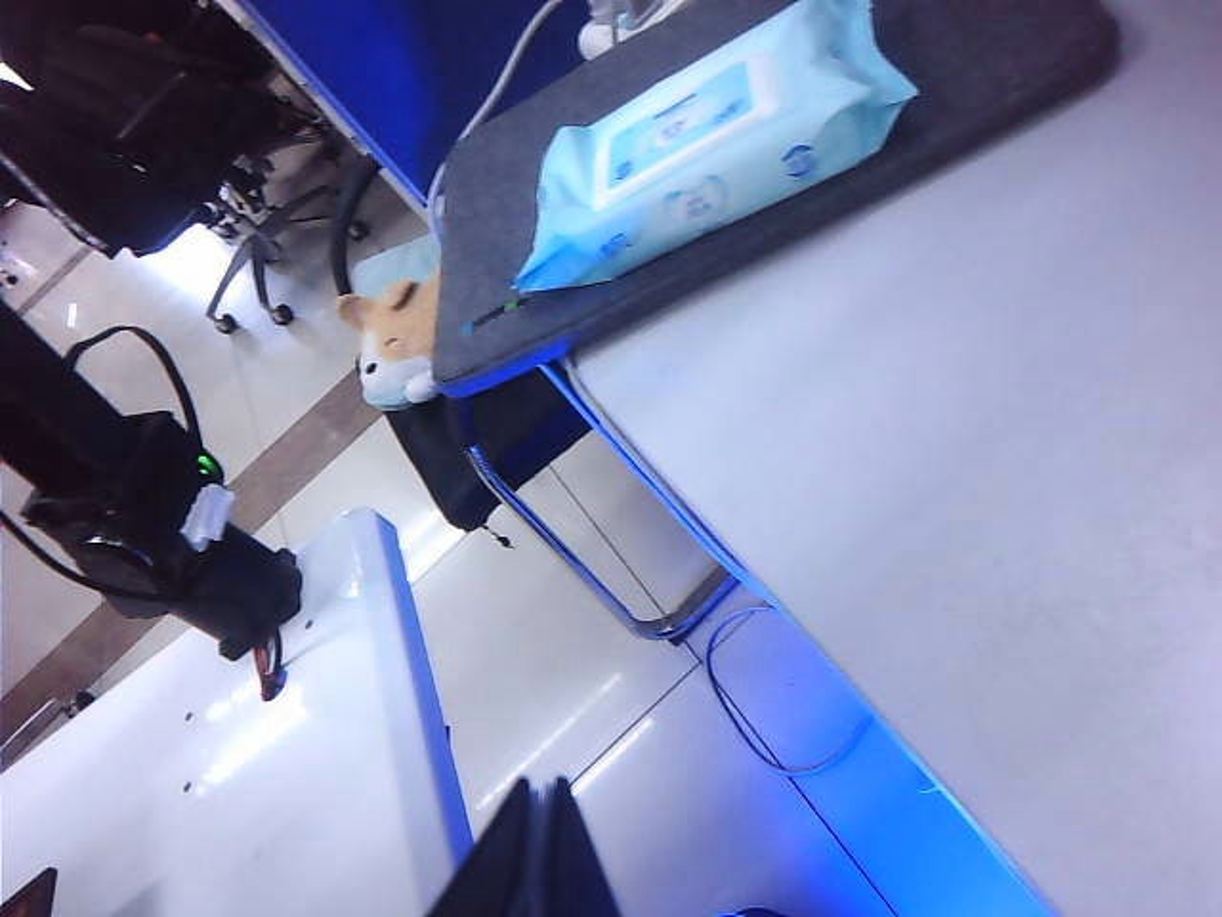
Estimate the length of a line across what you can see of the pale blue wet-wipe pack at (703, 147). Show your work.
Physical span ≈ 20.8 cm
Opposite edges: (534, 239), (879, 54)
Span in the image = √((879 − 534)² + (239 − 54)²) = 391 px
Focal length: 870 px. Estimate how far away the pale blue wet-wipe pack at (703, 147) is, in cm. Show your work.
Distance = focal length × physical span / span in the image = 870 × 20.8 / 391 = 46.3 cm
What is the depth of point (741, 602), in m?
1.298
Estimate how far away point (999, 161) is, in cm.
43.2
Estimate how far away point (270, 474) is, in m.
2.332
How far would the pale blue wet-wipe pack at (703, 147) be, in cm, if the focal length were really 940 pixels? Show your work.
Distance = focal length × physical span / span in the image = 940 × 20.8 / 391 = 50.0 cm
